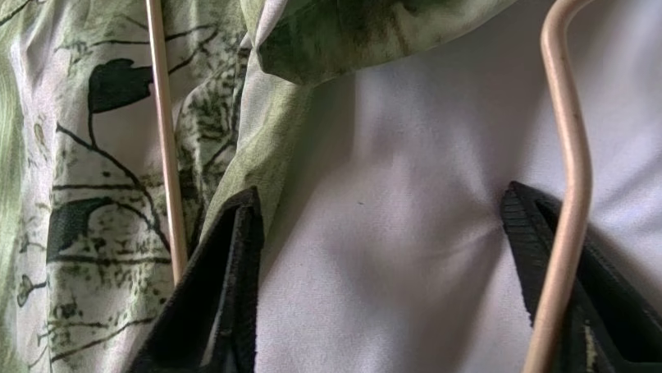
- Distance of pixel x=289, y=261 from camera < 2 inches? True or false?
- false
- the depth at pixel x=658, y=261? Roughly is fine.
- 3 inches
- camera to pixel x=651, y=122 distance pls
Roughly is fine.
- 3 inches
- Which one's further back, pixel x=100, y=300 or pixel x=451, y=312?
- pixel x=100, y=300
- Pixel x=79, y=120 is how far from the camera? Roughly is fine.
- 6 inches
